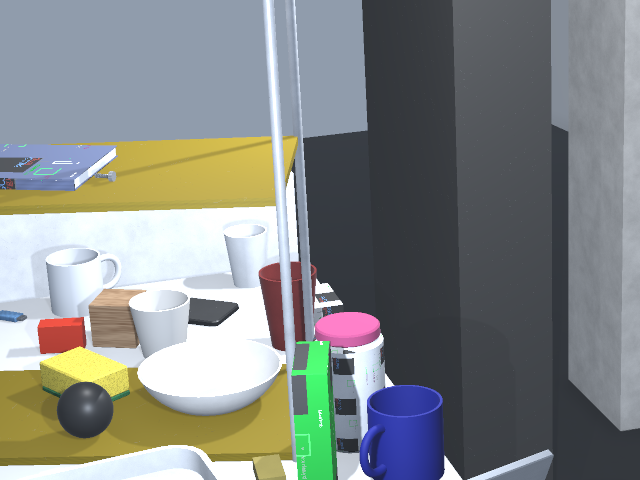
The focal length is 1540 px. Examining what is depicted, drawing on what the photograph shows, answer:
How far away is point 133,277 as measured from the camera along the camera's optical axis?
8.010 ft

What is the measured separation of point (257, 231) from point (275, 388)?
43.7 centimetres

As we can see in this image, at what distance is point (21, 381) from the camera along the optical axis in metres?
1.999

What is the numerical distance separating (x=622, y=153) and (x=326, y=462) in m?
2.201

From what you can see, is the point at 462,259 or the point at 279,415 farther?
the point at 462,259

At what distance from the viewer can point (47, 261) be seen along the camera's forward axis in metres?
2.227

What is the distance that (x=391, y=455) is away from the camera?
1.683 meters

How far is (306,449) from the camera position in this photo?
159.2cm

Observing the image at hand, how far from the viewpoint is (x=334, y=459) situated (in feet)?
5.390

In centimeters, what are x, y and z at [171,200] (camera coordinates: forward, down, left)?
(167.7, -4.3, 16.2)

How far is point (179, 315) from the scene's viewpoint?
6.697 ft

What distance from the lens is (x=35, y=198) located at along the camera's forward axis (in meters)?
1.711

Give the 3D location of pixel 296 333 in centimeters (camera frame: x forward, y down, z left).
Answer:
(206.0, 12.5, 3.1)

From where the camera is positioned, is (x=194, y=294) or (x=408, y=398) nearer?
(x=408, y=398)

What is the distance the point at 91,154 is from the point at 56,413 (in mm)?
330

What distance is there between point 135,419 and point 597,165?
2.158 m
